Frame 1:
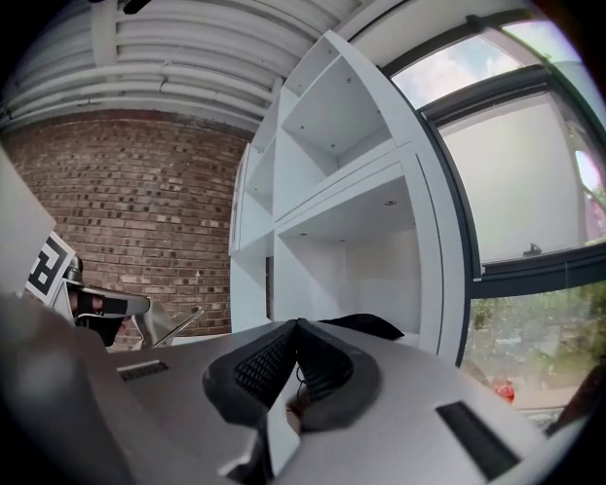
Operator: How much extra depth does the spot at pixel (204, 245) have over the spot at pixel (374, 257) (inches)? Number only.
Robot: 17.4
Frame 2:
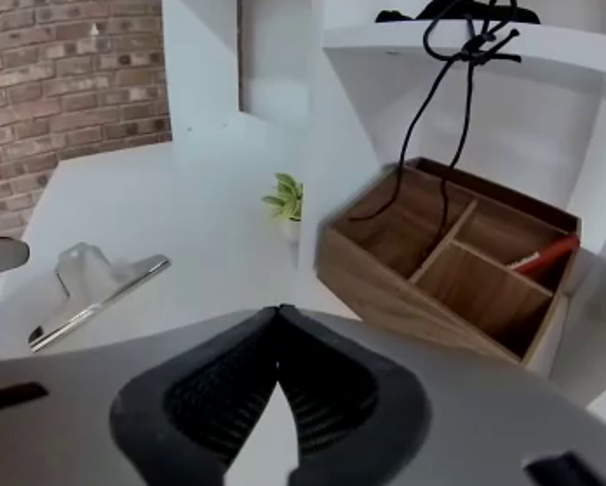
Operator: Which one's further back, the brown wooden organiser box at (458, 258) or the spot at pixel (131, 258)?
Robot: spot at pixel (131, 258)
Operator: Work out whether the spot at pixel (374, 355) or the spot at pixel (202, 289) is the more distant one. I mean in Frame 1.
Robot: spot at pixel (202, 289)
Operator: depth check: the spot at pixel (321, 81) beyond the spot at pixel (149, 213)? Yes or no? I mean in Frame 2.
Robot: no
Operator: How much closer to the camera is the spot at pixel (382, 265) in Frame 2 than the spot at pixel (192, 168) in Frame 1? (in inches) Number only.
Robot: 27.0
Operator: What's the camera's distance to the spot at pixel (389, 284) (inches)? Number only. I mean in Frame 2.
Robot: 8.1
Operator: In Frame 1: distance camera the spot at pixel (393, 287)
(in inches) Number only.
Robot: 15.4
